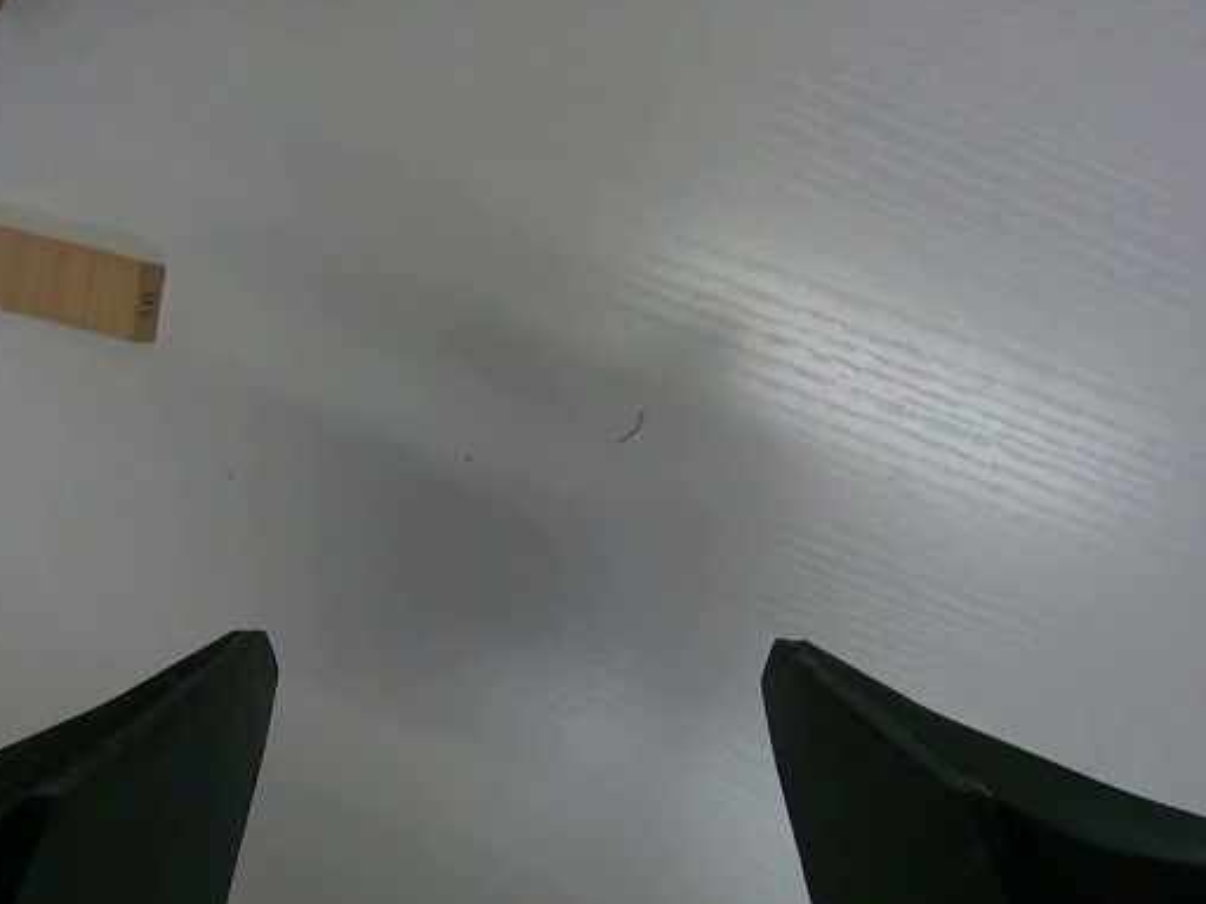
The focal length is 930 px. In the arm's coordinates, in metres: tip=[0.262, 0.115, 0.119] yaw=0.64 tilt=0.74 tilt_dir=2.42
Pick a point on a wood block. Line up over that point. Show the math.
Wood block: at (5, 269)
Going straight down, the gripper lands at: (599, 539)
Offset right in the image ≈ -0.184 m
Offset up in the image ≈ 0.083 m
Image right, in the arm's axes = (cos(yaw), sin(yaw)) = (cos(0.64), sin(0.64)) = (0.802, 0.597)
Image up, in the arm's axes = (-sin(yaw), cos(yaw)) = (-0.597, 0.802)
Move = offset right × image right + offset up × image up = -0.184 × (0.802, 0.597) + 0.083 × (-0.597, 0.802) = (-0.197, -0.043) m
Target = tip + move = (0.262, 0.115) + (-0.197, -0.043) = (0.065, 0.072) m
Distance to move = √((-0.197)² + (-0.043)²) = 0.202 m
Lined up before moving (within 0.02 m)? 0.202 ≥ 0.02, so no
